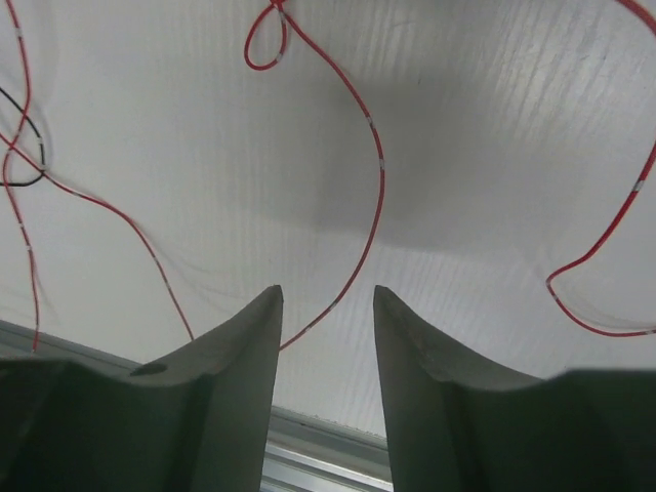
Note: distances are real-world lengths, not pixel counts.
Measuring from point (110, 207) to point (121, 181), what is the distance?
18 millimetres

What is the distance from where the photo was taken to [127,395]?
43 mm

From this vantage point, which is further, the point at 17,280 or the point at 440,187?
the point at 17,280

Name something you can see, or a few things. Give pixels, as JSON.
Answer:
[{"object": "red cable", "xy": [380, 196]}]

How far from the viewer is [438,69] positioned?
0.440 feet

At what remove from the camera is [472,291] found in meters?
0.17

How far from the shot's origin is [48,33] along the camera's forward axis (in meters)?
0.16

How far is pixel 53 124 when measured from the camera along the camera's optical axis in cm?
18.2

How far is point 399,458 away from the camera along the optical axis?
0.11 metres

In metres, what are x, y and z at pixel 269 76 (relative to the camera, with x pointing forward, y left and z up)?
(0.148, 0.022, 0.065)

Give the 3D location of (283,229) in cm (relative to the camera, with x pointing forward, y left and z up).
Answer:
(18.0, 2.1, 1.0)

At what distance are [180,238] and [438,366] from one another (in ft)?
0.51

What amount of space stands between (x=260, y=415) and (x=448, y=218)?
0.329 ft

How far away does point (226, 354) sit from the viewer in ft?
0.28

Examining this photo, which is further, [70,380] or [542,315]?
[542,315]

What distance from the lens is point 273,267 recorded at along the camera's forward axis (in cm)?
19.2

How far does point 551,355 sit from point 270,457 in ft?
0.62
